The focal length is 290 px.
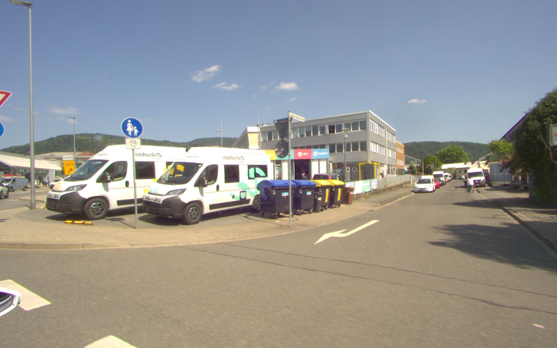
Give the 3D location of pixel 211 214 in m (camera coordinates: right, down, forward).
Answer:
(-2.72, 1.59, 11.73)

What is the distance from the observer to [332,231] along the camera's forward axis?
892 centimetres

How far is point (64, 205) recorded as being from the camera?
30.5ft

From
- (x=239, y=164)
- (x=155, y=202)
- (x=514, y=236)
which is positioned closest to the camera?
(x=514, y=236)

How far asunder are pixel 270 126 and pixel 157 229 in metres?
50.1

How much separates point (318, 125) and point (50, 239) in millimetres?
48141

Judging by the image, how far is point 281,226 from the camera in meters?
9.62

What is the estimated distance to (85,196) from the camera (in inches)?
376

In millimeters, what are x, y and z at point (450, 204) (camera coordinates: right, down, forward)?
(10135, 1737, 17025)

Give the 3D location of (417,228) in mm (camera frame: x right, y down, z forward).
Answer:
(4288, 1625, 8931)

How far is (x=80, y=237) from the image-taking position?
7.28 metres

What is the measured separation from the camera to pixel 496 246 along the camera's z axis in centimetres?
669

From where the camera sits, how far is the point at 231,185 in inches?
436

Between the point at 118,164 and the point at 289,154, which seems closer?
the point at 289,154

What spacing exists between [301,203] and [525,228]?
24.5 feet

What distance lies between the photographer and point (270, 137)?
66.0 metres

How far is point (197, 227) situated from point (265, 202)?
2934 mm

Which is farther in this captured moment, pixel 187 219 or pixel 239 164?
pixel 239 164

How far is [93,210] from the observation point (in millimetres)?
9789

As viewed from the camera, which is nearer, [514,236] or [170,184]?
[514,236]

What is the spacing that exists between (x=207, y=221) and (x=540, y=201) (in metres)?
17.0

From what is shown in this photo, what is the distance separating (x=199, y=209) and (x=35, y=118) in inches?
382

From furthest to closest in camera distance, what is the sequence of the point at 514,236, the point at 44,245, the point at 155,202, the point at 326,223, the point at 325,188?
the point at 325,188
the point at 326,223
the point at 155,202
the point at 514,236
the point at 44,245
